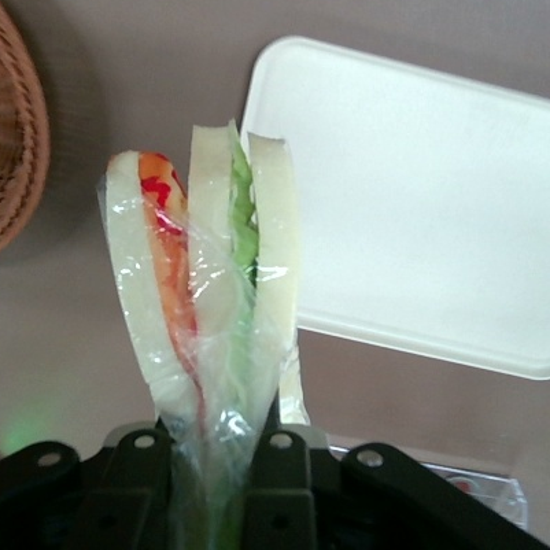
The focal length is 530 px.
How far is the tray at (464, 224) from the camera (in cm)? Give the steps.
Real size ≈ 26.9 cm
Edge pixels: (415, 353), (483, 84)
Size in the image = √((483 − 415)² + (353 − 84)²) = 277 px
Distance from the camera = focal length × real size / size in the image = 530 × 26.9 / 277 = 51.5 cm
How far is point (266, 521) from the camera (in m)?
0.085
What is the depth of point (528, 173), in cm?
46.2
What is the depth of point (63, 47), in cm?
43.9
